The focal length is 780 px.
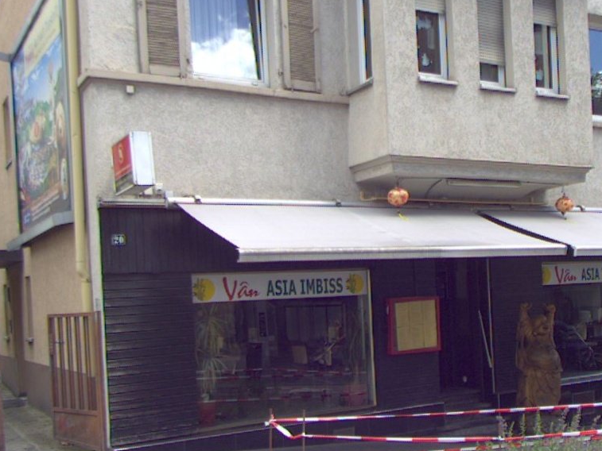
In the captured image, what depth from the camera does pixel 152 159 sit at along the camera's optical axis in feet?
29.0

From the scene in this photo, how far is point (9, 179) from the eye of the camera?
13.4 metres

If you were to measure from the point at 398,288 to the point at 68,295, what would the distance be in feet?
13.6

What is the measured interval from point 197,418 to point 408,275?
326 centimetres

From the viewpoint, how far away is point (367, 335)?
10103 millimetres

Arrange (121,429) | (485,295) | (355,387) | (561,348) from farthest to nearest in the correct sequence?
1. (561,348)
2. (485,295)
3. (355,387)
4. (121,429)

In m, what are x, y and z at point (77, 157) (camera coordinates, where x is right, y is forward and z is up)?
(-2.50, 9.04, 0.71)

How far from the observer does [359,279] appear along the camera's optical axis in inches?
399

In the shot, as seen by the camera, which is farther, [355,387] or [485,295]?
[485,295]

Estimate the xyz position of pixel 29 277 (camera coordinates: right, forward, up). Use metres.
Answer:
(-4.15, 12.18, -0.78)

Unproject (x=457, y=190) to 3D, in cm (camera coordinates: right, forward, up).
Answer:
(213, 1066, 44)

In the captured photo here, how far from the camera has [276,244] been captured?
23.9 ft

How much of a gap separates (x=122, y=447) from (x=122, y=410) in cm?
38

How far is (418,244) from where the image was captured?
8022mm

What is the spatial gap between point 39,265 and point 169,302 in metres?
3.46

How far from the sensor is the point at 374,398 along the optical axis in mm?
9985

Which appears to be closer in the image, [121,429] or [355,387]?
[121,429]

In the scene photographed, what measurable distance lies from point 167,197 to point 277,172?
5.09 ft

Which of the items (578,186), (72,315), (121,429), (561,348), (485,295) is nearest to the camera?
(121,429)

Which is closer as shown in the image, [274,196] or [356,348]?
[274,196]

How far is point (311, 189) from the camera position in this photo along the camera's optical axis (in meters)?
9.77

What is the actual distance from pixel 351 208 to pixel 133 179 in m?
2.87

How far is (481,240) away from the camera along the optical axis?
856cm
